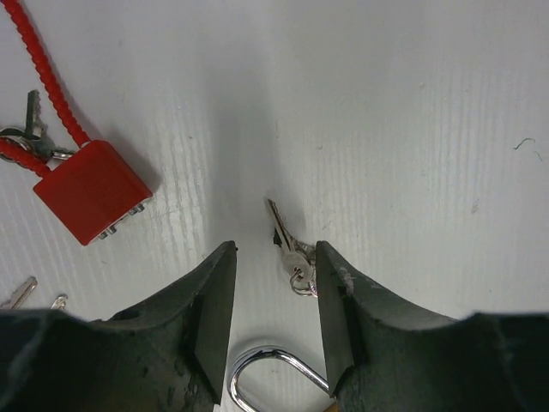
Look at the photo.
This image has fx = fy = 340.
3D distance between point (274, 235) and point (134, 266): 2.8 inches
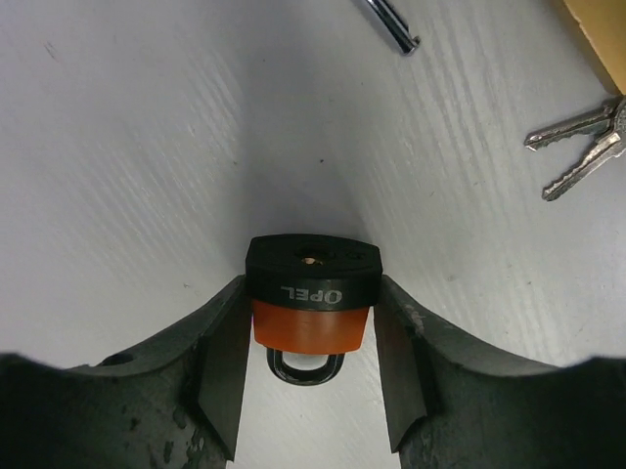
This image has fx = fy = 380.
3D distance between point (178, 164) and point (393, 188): 2.9 inches
